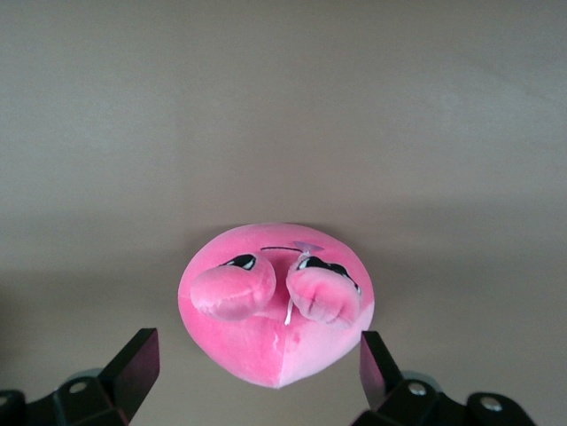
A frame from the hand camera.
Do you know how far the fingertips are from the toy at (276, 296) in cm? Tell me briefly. The toy at (276, 296) lies roughly 8.5 cm from the fingertips.
